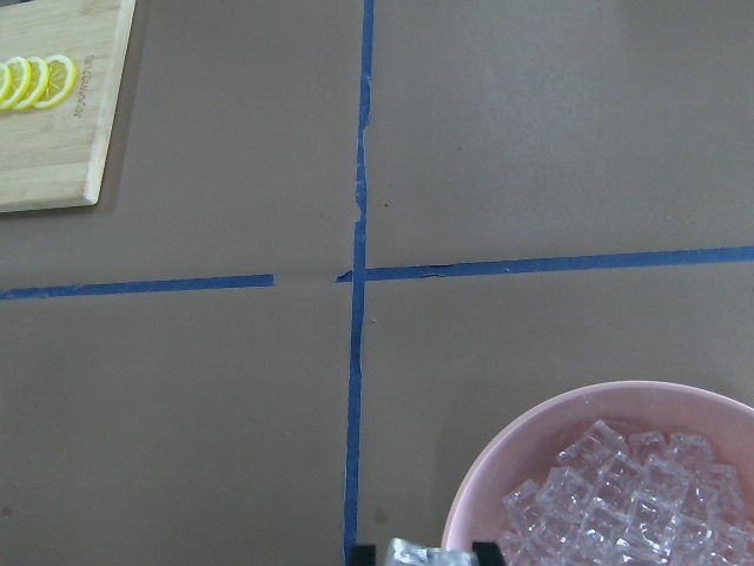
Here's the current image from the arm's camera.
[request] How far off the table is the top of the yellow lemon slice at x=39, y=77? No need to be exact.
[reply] Its top is 3 cm up.
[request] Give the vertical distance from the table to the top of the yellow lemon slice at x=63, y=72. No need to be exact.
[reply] It reaches 2 cm.
